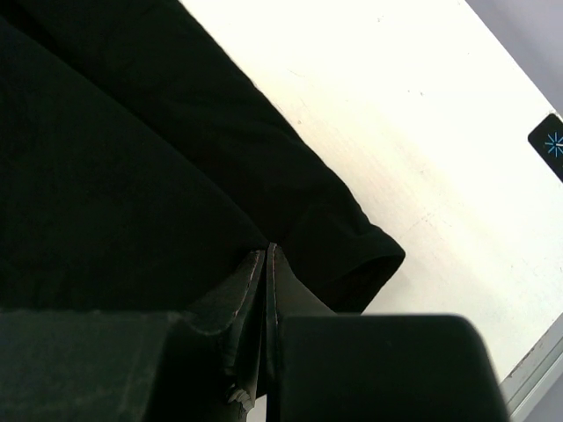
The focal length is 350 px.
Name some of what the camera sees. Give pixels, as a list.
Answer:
- small dark square [550,145]

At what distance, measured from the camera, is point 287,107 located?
239 millimetres

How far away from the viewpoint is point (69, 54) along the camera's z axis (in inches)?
8.31

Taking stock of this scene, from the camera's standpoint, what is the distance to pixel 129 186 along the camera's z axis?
19.7 centimetres

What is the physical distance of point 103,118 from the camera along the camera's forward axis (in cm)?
20.0

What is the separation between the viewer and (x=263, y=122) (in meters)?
0.22

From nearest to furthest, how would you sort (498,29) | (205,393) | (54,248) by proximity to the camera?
1. (205,393)
2. (54,248)
3. (498,29)

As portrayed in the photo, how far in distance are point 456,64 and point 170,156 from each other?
8.77 inches

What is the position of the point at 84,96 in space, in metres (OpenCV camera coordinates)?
(-0.116, -0.071, 0.201)

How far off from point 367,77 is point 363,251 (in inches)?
5.24

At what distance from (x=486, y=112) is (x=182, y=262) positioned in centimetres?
24.7

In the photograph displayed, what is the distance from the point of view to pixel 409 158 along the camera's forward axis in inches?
9.79

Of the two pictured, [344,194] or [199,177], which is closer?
[199,177]

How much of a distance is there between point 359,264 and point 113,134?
0.16 metres

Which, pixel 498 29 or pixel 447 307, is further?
pixel 498 29

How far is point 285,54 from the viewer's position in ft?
0.80

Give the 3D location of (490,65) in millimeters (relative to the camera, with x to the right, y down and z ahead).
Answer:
(162, -117, 265)

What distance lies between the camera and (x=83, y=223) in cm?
19.4
